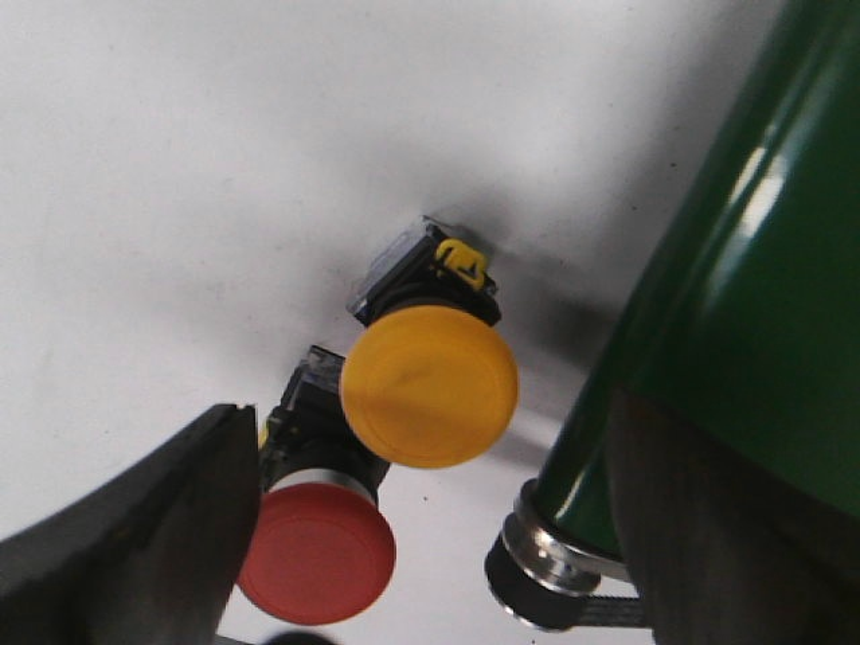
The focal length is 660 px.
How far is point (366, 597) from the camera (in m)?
0.158
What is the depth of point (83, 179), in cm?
19.7
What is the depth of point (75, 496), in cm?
23.4
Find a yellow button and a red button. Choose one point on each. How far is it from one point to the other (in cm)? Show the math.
Yellow button: at (427, 376), depth ~ 13.9 cm
Red button: at (317, 565), depth ~ 15.3 cm
Gap in the image plane ~ 5.2 cm
Depth gap = 15.3 - 13.9 = 1.4 cm
Total distance = sqrt(gap in the image plane**2 + depth gap**2) = sqrt(5.2**2 + 1.4**2) = 5.4 cm
